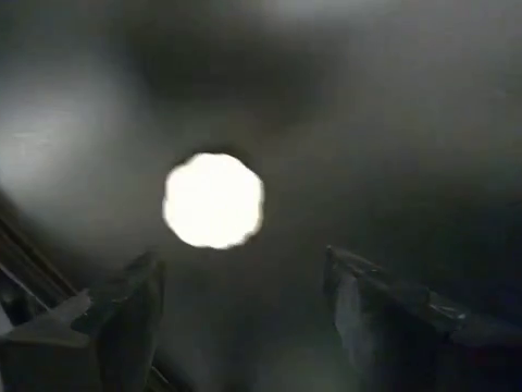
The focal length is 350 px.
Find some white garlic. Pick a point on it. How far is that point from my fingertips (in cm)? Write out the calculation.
Where the fingertips would meet: at (245, 261), depth ≈ 11.0 cm
White garlic: at (212, 201), depth ≈ 14.6 cm
Forward = object depth - fingertip depth = 14.6 - 11.0 = 3.6 cm
Right of the fingertips ≈ -1.0 cm
Down from the fingertips ≈ -1.8 cm
Total distance = √(forward² + right² + down²) = √(3.6² + (-1.0)² + (-1.8)²) = 4.1 cm
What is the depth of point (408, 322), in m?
0.065
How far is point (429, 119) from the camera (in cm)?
15.0
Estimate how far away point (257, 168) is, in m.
0.157
